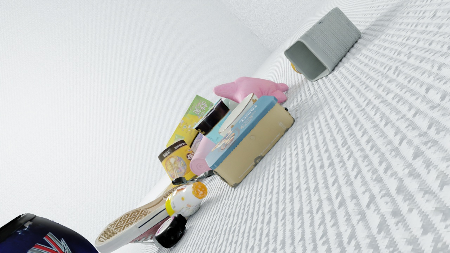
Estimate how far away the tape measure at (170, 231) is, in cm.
61.1
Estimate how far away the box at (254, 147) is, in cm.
58.9
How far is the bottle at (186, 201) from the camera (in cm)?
66.5
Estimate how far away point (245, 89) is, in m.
0.788
